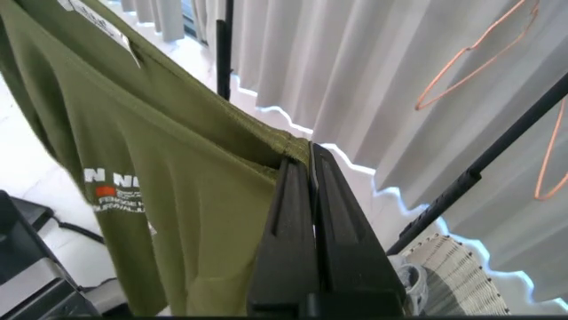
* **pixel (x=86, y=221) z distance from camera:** 43 in
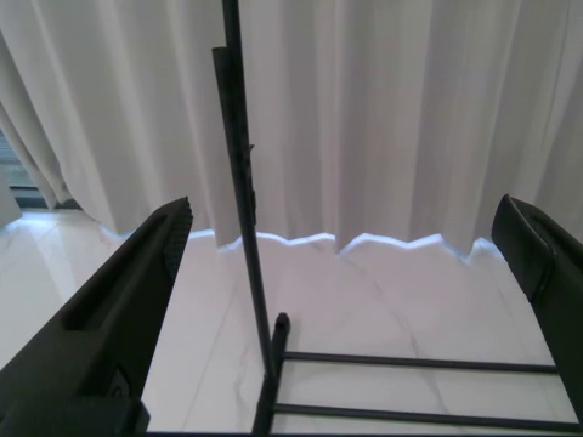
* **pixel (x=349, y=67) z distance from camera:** 43 in
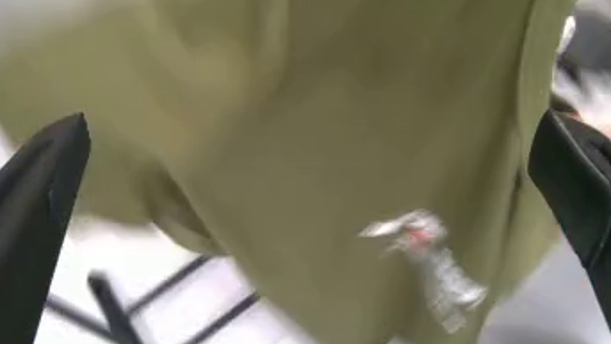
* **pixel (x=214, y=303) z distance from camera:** 49 in
